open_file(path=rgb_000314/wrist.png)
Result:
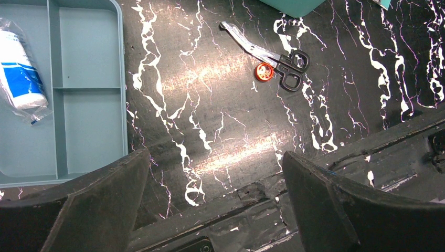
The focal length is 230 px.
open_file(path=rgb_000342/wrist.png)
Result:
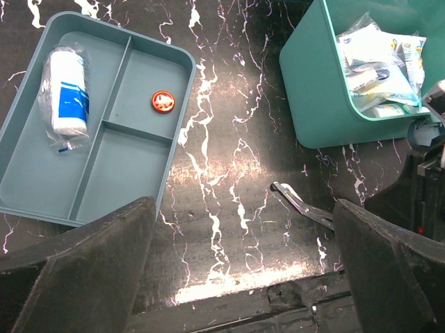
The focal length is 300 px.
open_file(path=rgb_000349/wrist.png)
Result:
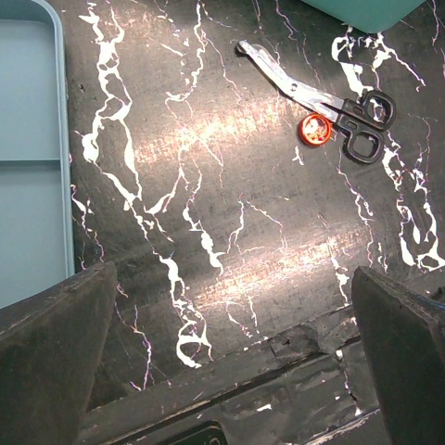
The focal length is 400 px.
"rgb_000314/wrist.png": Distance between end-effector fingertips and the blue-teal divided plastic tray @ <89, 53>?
The fingertips are 0.235 metres from the blue-teal divided plastic tray @ <89, 53>.

